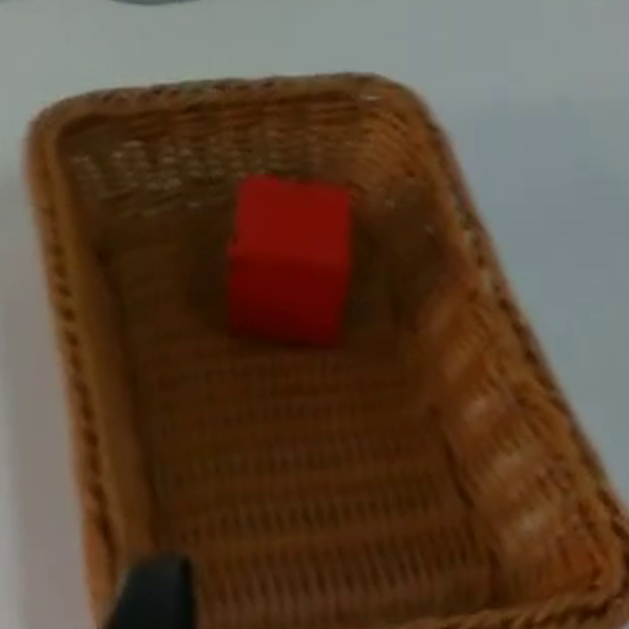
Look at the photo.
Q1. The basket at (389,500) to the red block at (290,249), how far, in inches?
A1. Approx. 4.2 in.

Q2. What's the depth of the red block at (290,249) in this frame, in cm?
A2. Approx. 51.1 cm.

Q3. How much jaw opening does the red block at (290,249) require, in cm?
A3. Approx. 4.9 cm.

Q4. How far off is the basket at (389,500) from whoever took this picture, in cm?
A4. Approx. 49.8 cm.

